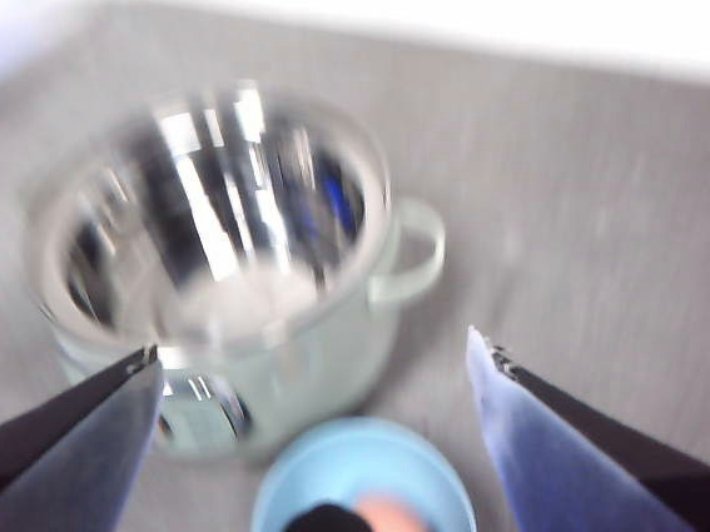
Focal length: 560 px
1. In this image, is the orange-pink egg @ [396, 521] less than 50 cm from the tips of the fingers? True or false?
true
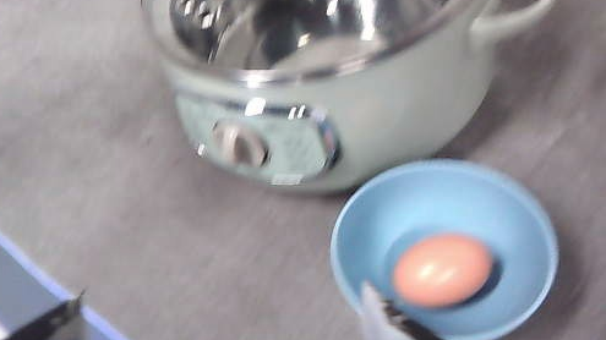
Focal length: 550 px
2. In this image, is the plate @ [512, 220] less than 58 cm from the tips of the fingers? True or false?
true
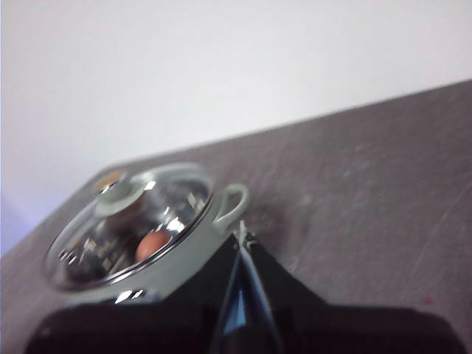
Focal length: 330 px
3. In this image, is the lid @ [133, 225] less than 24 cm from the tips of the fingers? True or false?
false
